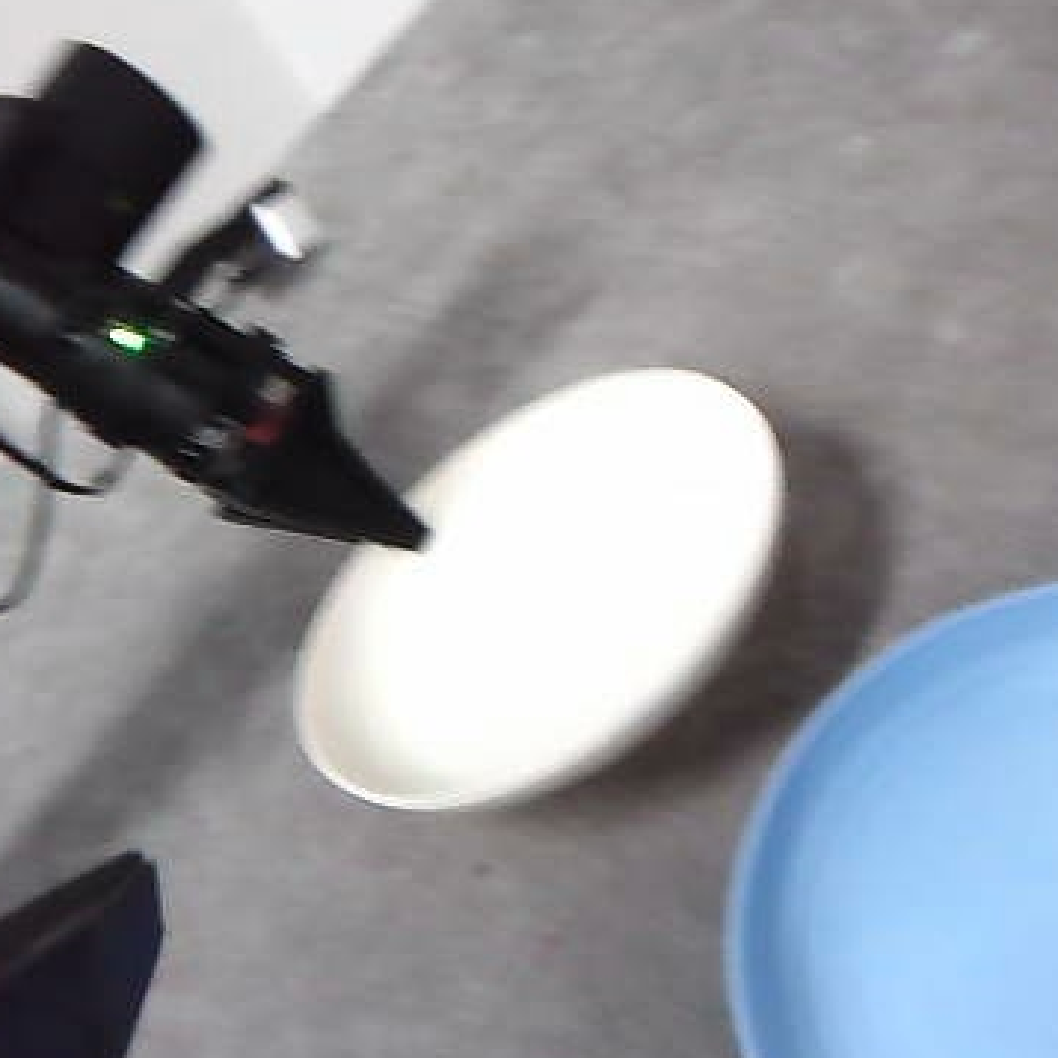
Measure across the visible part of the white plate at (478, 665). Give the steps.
Actual size ≈ 19.1 cm
Edges: (354, 789), (742, 401)
Size in the image = √((742 - 354)² + (789 - 401)²) = 549 px
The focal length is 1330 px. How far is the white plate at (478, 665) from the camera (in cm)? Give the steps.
Depth = focal length · actual size / size in the image = 1330 · 19.1 / 549 = 46.3 cm
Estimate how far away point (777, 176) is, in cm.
61.4
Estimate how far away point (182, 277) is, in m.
0.512
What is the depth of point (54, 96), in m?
0.450
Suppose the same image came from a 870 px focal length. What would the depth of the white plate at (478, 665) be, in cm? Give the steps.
Depth = focal length · actual size / size in the image = 870 · 19.1 / 549 = 30.3 cm
